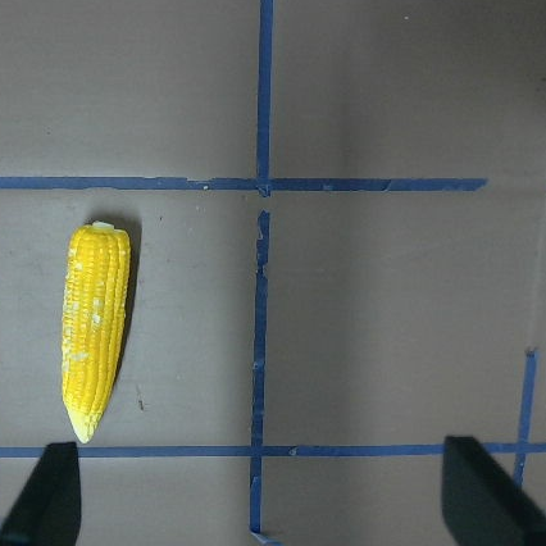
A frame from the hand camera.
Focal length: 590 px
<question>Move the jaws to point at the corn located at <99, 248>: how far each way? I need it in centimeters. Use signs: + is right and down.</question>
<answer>(-9.8, -1.9)</answer>
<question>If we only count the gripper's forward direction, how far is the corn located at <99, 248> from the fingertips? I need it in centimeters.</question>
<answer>28.9</answer>
